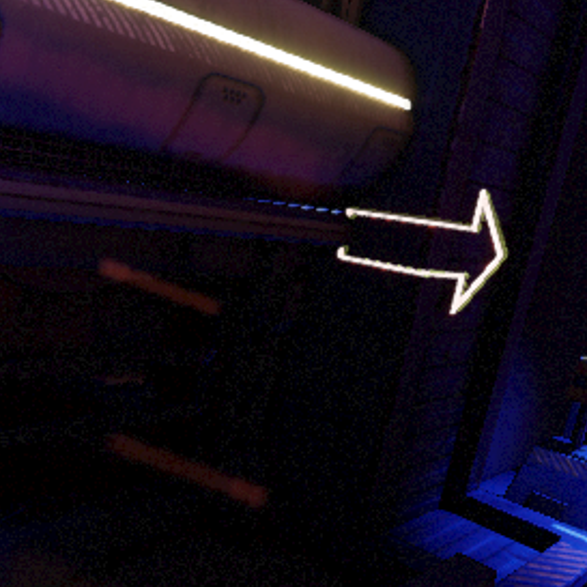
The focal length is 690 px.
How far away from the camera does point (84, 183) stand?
4.10 meters

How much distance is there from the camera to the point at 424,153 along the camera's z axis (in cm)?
609

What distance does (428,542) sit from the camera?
23.4 feet

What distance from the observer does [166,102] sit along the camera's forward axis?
4.11 m

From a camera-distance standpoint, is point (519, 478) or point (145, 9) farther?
point (519, 478)

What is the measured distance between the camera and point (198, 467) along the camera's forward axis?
6688 millimetres

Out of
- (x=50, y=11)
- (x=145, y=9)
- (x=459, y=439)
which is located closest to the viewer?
(x=50, y=11)

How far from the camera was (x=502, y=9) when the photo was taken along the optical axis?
604 centimetres

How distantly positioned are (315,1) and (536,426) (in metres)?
7.24

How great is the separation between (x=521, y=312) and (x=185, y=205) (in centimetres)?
457

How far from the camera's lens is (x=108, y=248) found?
5240 millimetres

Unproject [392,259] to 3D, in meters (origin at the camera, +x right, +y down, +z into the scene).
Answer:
(0.79, -0.26, 6.24)

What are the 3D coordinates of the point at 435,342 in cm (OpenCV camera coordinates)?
(131, 52, 704)

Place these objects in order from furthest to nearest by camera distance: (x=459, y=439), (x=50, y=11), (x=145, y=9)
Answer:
(x=459, y=439), (x=145, y=9), (x=50, y=11)

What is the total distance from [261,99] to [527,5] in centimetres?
339

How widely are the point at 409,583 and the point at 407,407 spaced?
74.0 inches

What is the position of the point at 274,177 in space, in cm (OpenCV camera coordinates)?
(-20, -87, 551)

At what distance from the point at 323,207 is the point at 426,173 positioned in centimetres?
87

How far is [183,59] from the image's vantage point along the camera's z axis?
4051 millimetres

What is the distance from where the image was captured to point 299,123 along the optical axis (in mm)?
5056

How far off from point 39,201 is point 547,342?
26.5 feet

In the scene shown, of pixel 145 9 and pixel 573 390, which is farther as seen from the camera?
pixel 573 390

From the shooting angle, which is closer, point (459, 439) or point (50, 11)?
point (50, 11)
